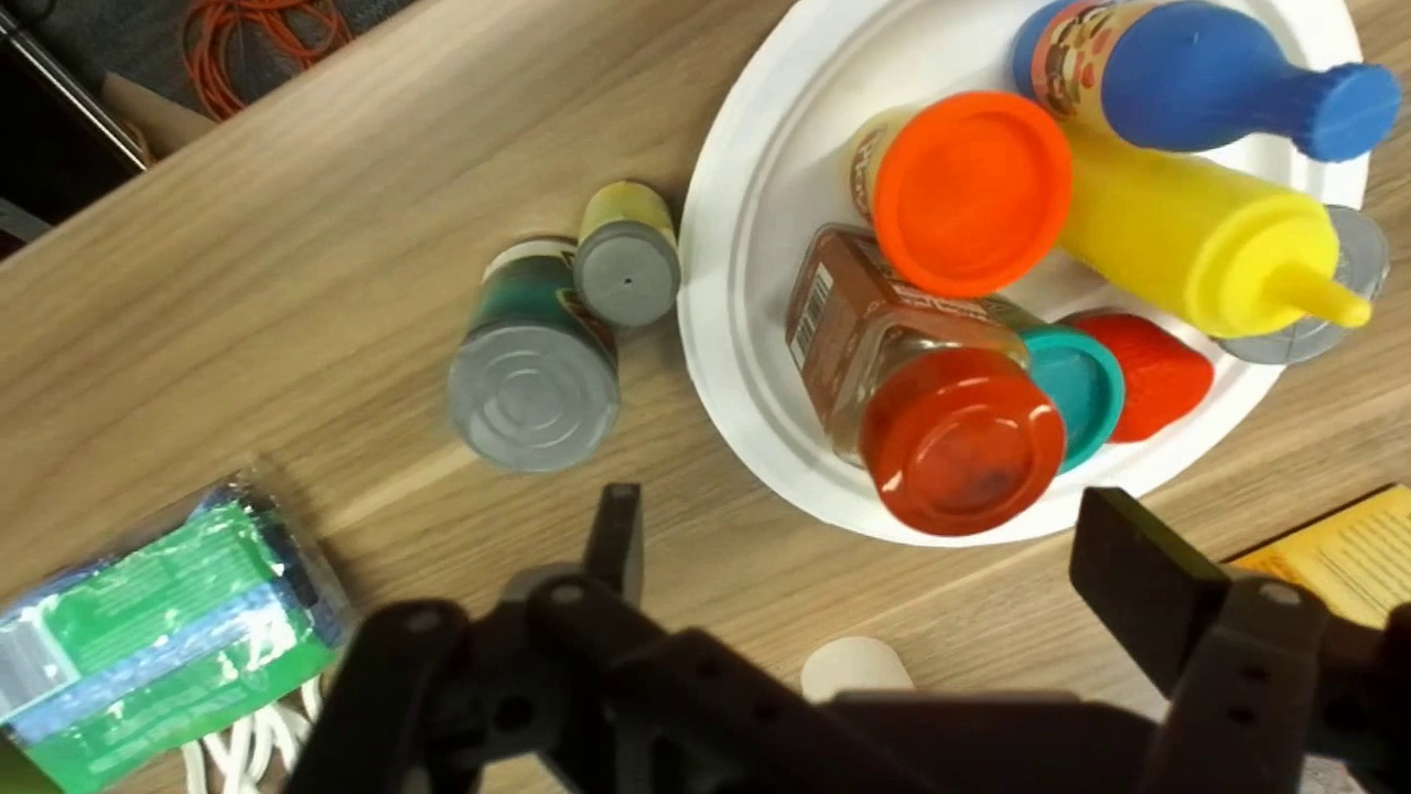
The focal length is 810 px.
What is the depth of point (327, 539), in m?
0.30
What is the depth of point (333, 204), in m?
0.24
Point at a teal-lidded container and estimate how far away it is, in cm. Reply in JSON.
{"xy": [1080, 387], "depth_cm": 23.8}
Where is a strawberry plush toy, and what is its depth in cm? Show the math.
Pixel: (1163, 379)
Opposite edges: (1136, 317), (1167, 425)
Size in the image = √((1167 − 1136)² + (425 − 317)²) = 112 px
Physical size ≈ 3.6 cm
Distance from the camera = focal length × physical size / size in the image = 810 × 3.6 / 112 = 26.0 cm
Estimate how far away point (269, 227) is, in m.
0.25
